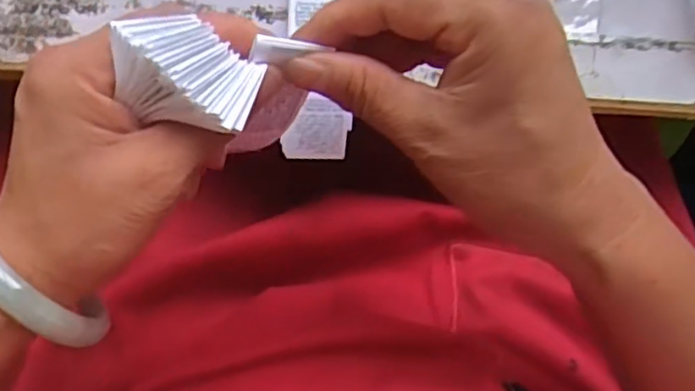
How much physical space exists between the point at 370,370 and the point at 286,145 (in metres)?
0.119

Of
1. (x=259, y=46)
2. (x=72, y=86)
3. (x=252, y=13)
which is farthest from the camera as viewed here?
(x=252, y=13)

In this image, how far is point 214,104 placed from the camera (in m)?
0.219

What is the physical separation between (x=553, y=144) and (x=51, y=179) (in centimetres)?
16.8

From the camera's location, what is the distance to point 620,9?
361mm

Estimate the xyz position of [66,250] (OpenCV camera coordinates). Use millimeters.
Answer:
(-97, 19, 216)

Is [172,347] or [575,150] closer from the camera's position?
[575,150]

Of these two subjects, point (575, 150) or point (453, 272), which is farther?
point (453, 272)

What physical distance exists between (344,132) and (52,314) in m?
0.169

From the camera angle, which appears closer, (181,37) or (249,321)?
(181,37)

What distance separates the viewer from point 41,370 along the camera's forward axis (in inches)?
12.64

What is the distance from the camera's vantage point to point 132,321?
33.0cm

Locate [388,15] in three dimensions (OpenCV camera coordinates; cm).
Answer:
(1.3, -6.2, 22.7)

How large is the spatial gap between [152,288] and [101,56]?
0.155m

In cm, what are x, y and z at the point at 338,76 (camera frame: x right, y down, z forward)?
(-0.4, -4.3, 23.8)

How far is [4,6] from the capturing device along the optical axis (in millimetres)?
299

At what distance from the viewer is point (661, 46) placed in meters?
0.367

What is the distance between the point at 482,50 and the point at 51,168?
14.9cm

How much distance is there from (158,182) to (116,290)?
0.130 meters

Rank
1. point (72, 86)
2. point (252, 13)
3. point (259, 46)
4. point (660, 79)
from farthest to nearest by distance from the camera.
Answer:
1. point (660, 79)
2. point (252, 13)
3. point (259, 46)
4. point (72, 86)

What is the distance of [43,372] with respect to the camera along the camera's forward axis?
32.1cm

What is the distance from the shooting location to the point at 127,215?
8.62 inches

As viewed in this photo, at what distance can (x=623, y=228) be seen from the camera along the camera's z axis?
23.4 centimetres
